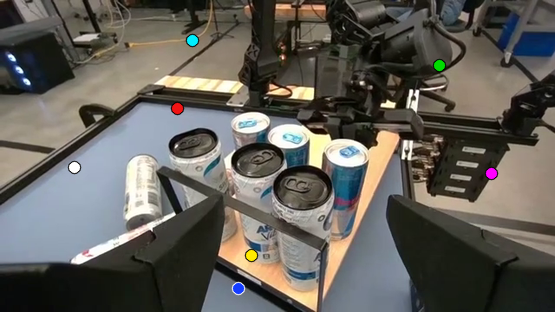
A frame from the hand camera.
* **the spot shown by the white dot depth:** 63 centimeters.
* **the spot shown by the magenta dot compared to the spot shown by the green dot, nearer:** The spot shown by the green dot.
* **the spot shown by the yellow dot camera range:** 36 centimeters.
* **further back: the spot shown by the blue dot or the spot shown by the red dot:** The spot shown by the red dot.
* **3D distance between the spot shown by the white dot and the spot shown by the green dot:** 73 centimeters.
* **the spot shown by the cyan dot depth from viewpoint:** 422 centimeters.
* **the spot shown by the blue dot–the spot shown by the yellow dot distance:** 7 centimeters.
